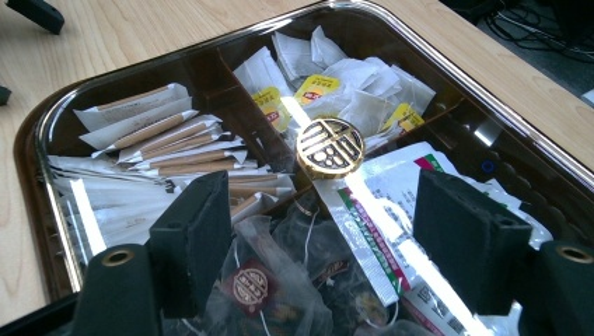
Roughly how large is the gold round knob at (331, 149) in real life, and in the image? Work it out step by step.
Physical size ≈ 3.6 cm
Edges: (296, 149), (364, 149)
Size in the image = 364 − 296 = 68 px
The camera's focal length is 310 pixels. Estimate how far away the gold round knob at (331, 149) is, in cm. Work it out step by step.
Depth = focal length × physical size ÷ size in the image = 310 × 3.6 ÷ 68 = 16.4 cm
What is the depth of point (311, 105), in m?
0.19
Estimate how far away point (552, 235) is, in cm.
19.1
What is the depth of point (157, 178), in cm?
16.6
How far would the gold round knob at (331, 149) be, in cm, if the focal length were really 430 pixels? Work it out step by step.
Depth = focal length × physical size ÷ size in the image = 430 × 3.6 ÷ 68 = 22.8 cm
